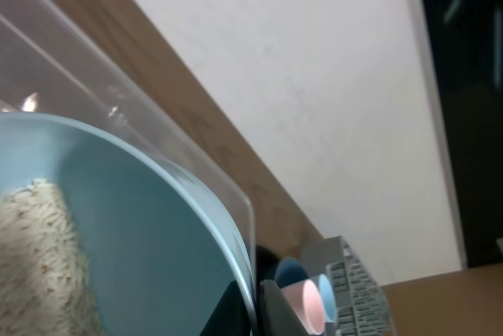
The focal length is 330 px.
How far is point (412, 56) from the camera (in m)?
0.538
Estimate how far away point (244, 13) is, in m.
0.483
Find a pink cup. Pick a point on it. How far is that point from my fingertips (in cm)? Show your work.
Where the fingertips would meet: pixel (249, 297), depth ≈ 9.5 cm
Pink cup: pixel (301, 293), depth ≈ 46.2 cm
Ahead = object depth − fingertip depth = 46.2 − 9.5 = 36.7 cm
Right of the fingertips ≈ 7.0 cm
Down from the fingertips ≈ 12.4 cm
Straight-line distance = √(ahead² + right² + down²) = √(36.7² + 7.0² + 12.4²) = 39.4 cm
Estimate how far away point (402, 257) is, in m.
1.063
